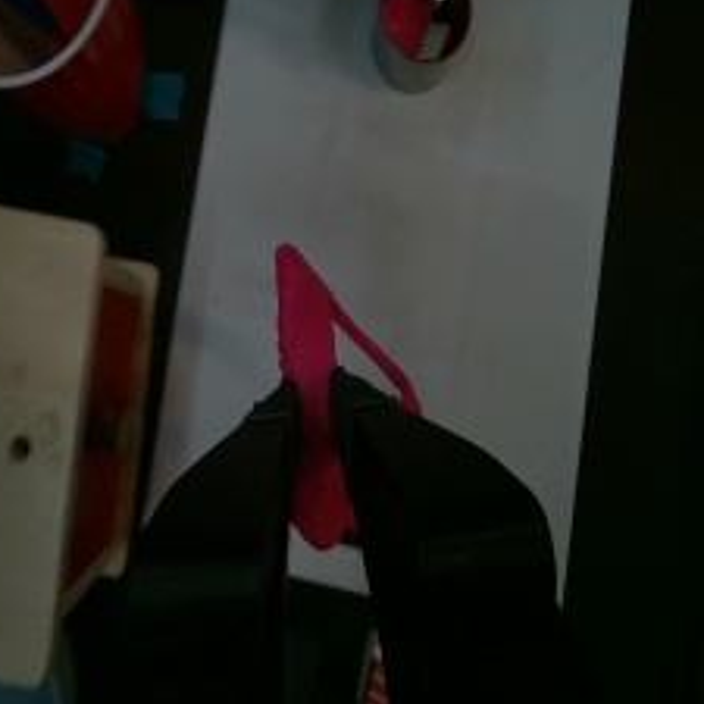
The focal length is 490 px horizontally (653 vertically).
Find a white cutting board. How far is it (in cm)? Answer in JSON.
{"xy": [461, 223], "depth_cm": 31.6}
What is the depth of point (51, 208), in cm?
31.2
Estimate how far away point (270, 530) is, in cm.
7.7
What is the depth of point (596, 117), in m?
0.329
